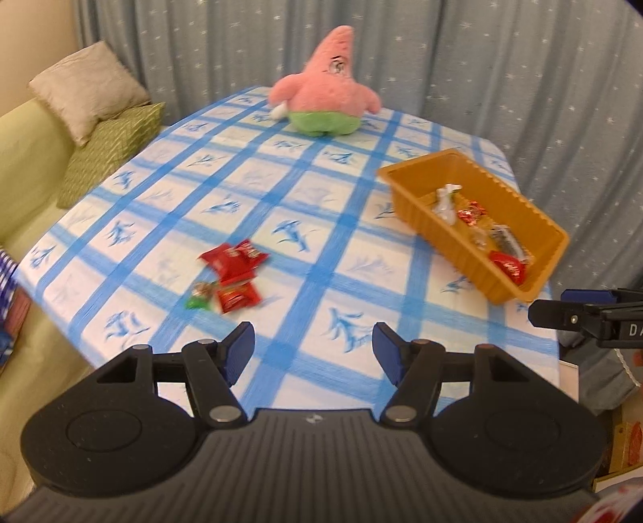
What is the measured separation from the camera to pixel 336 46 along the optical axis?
0.500 m

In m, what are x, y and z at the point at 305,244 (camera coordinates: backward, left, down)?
(-0.391, 0.011, -0.014)

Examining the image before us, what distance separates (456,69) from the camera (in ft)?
2.255

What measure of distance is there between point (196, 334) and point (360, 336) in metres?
0.172

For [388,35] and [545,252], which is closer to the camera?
[545,252]

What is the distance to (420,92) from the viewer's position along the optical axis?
2.371 ft

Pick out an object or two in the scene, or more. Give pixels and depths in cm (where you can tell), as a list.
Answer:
- pink star plush (326, 99): 51.8 cm
- small green-red candy (200, 300): 30.9 cm
- orange tray (406, 186)

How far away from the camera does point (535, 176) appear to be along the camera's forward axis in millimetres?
788

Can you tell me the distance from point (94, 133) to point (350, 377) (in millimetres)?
1173

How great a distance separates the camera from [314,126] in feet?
1.868

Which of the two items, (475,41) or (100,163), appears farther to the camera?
(100,163)

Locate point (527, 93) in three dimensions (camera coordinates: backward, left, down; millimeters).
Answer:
(-601, -607, -460)

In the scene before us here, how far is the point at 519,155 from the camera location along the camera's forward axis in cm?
77.9

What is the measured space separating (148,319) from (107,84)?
3.794ft

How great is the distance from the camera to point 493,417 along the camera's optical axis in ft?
0.165

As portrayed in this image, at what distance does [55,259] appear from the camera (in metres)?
0.333

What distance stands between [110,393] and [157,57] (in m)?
1.348

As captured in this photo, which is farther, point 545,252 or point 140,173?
point 140,173
